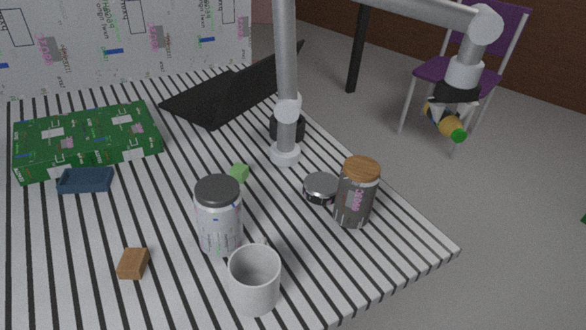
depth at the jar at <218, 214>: 23 inches
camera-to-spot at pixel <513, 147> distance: 97 inches
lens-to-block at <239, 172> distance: 32 inches
